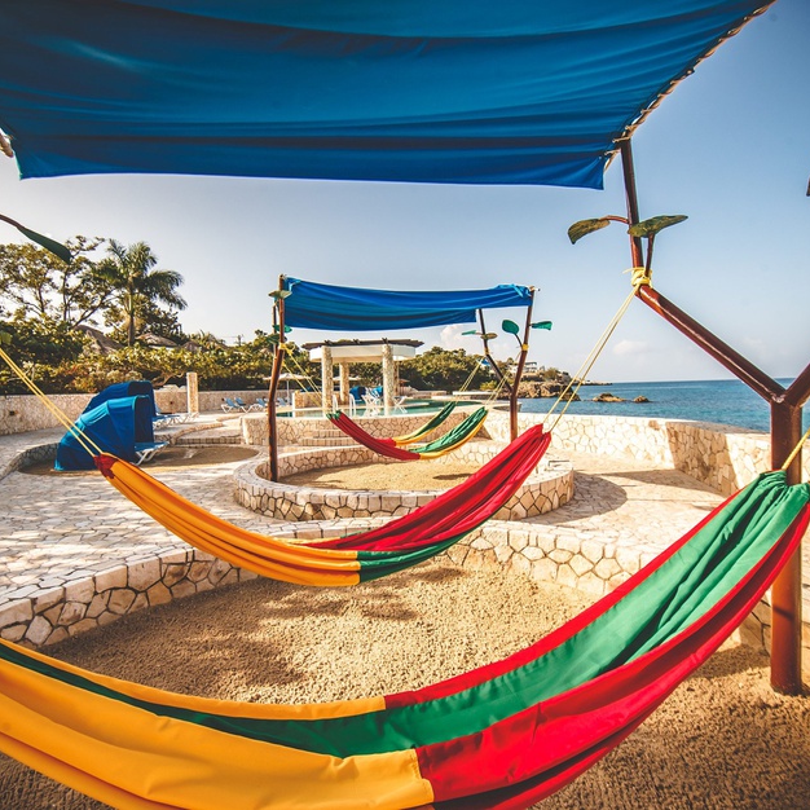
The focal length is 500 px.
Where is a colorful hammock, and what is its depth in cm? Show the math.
Location: (340, 550)
Edges: (115, 488), (531, 472)
Span in pixels = sqrt((531 - 115)^2 + (488 - 472)^2) = 416 px
True span: about 198.3 cm
Depth = focal length * true span / span in pixels = 500 * 198.3 / 416 = 238.3 cm
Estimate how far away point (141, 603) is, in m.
2.768
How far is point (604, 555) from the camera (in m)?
2.877
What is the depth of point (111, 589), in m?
2.663
